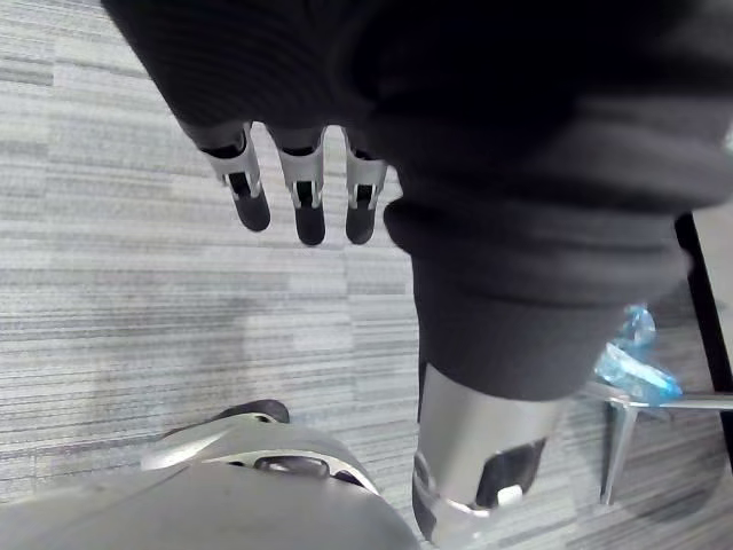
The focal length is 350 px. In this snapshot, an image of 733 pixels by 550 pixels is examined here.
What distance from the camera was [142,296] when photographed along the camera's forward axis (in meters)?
0.497

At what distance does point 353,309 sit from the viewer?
0.623 meters

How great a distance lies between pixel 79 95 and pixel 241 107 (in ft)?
2.140

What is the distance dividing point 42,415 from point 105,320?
13.3 cm

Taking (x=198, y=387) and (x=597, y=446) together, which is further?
(x=597, y=446)

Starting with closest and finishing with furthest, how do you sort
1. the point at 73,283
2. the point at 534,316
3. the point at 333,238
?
the point at 534,316 < the point at 73,283 < the point at 333,238

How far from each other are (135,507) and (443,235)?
0.535 feet

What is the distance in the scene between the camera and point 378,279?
0.657 meters

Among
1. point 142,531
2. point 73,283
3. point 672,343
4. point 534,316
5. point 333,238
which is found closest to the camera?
point 534,316

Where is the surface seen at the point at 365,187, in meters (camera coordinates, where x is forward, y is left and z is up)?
(0.151, 0.004, 0.043)

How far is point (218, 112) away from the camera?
7.6 cm

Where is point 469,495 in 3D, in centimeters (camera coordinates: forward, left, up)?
(9.8, -2.6, -5.9)

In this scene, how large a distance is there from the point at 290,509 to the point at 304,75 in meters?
0.170

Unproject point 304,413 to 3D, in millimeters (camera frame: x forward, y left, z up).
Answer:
(555, 115, -204)

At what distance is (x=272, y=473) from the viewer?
0.637 feet

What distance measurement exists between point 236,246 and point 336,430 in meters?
0.341

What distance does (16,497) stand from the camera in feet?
1.332

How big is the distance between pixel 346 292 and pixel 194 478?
0.461 m

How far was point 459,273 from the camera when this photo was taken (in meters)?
0.062

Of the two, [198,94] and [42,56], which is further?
[42,56]

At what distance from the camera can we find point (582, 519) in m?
0.740

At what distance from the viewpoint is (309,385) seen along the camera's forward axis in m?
0.567
